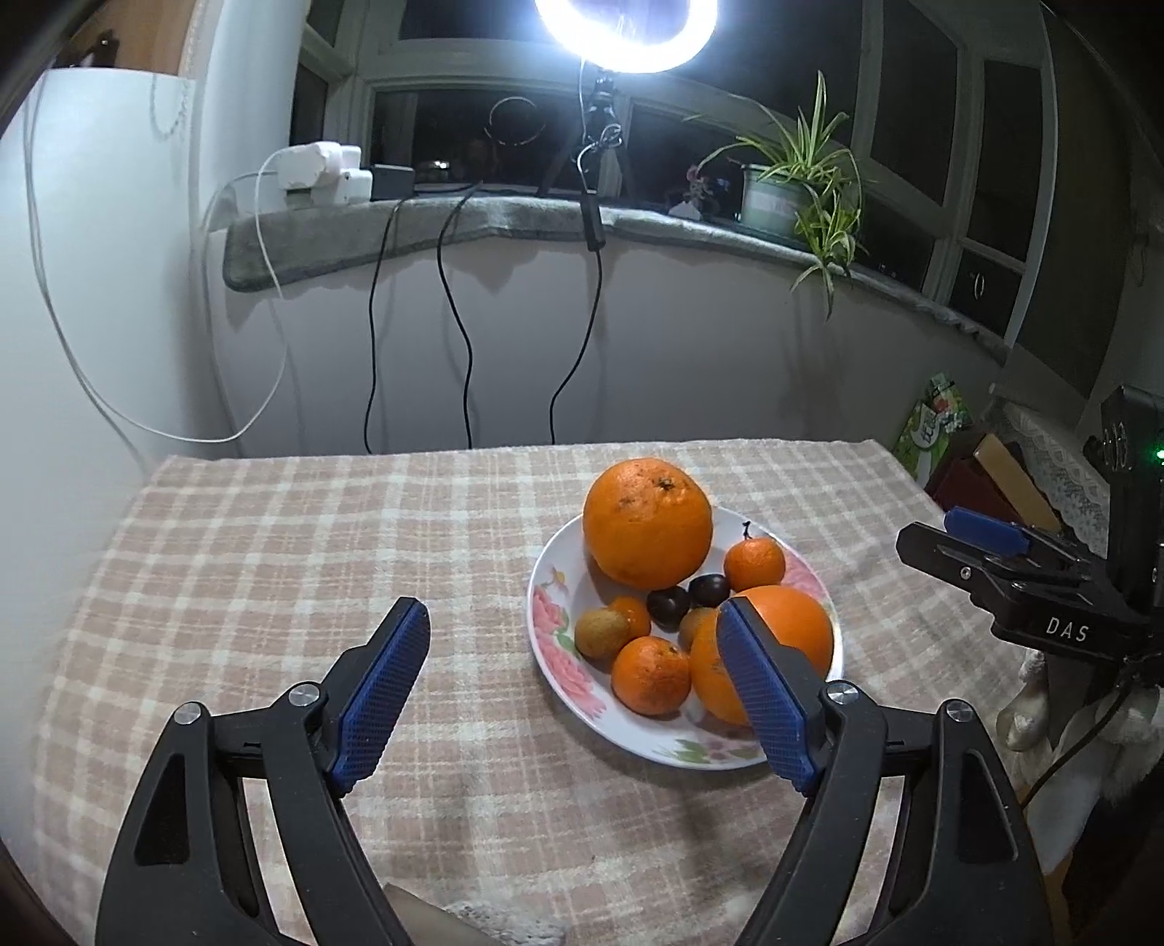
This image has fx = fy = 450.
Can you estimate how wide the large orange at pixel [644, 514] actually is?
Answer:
about 6.8 centimeters
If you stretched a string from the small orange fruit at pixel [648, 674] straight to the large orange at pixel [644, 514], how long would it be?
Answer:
about 7.8 centimeters
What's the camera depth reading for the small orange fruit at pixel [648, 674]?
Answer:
about 18.1 centimeters
